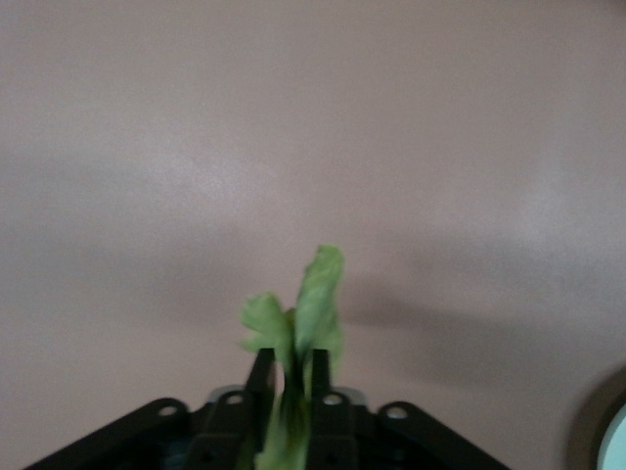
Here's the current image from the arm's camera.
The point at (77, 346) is 0 mm above the tabletop.
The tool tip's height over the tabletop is 179 mm.
